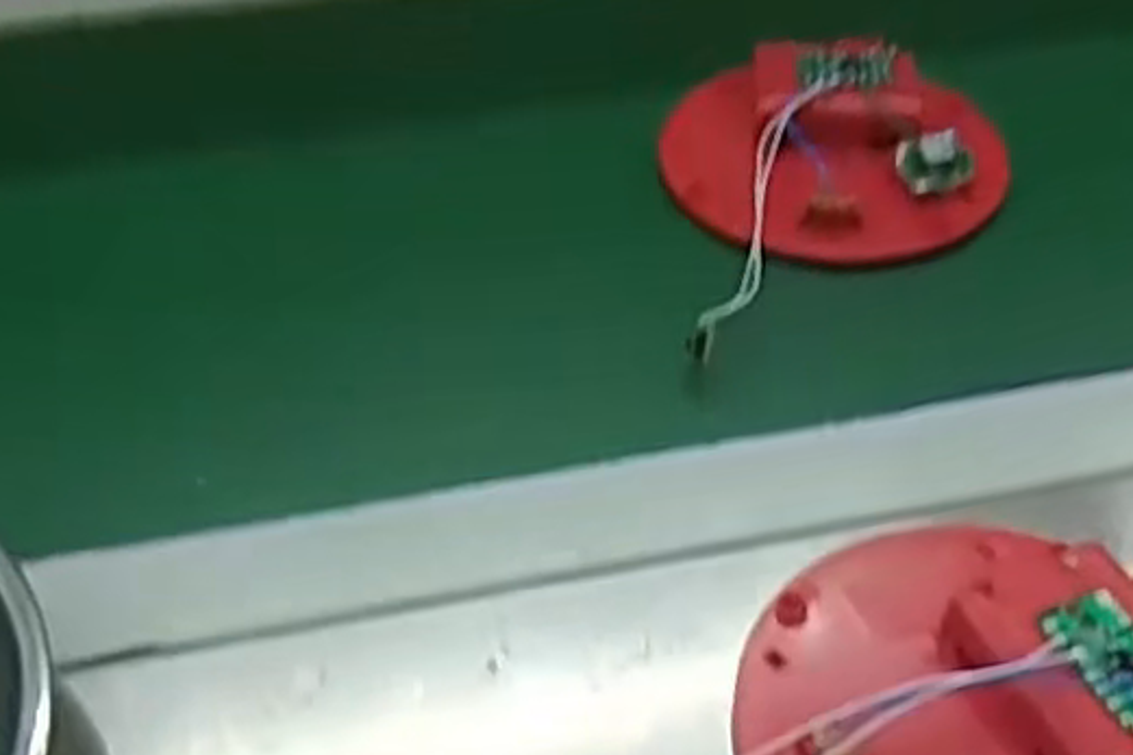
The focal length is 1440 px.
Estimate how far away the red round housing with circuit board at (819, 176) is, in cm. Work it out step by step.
Edge pixels: (656, 161), (1007, 147)
True size ≈ 12.7 cm
Apparent size = √((1007 − 656)² + (161 − 147)²) = 351 px
Depth = focal length × true size ÷ apparent size = 1440 × 12.7 ÷ 351 = 52.1 cm
